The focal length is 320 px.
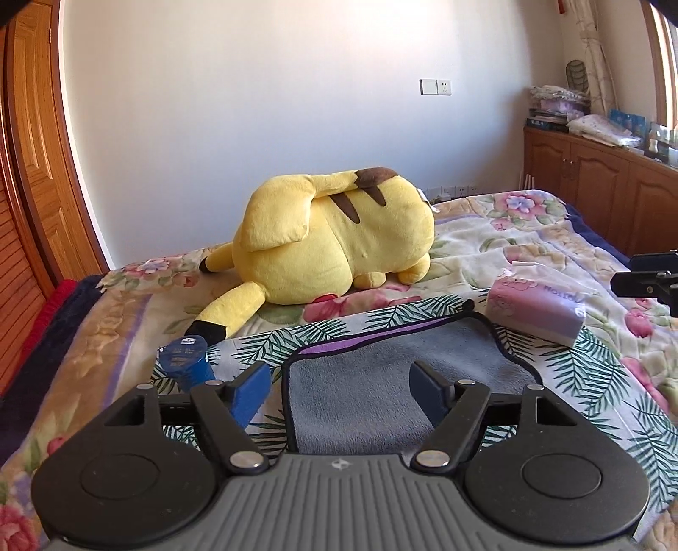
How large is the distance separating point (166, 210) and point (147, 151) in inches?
13.24

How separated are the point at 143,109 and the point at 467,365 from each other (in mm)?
1660

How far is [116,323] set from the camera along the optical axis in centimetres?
51.8

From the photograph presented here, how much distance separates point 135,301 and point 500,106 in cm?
187.4

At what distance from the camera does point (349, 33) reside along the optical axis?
110.5 centimetres

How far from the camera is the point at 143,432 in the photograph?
0.062 m

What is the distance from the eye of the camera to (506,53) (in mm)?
1188

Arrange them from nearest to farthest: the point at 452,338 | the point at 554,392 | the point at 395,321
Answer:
the point at 554,392
the point at 452,338
the point at 395,321

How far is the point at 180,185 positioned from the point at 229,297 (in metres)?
1.198

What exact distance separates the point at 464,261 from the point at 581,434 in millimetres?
621

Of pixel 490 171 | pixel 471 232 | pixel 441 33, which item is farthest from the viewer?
pixel 490 171

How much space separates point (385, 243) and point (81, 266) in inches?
60.50

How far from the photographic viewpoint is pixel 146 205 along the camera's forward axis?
1373mm

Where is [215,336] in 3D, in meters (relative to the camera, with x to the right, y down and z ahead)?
(-0.198, 0.067, 0.462)

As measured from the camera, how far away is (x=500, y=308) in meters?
0.420

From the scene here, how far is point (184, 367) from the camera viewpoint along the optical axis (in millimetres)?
339

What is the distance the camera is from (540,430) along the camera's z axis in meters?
0.064

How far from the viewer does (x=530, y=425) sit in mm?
67

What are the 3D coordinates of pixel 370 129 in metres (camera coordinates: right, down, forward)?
(0.136, -0.796, 1.388)

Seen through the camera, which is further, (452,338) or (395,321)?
(395,321)

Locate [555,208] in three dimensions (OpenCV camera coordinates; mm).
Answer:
(671, -267, 802)

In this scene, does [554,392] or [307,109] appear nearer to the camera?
[554,392]

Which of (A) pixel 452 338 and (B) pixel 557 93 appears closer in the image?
(A) pixel 452 338
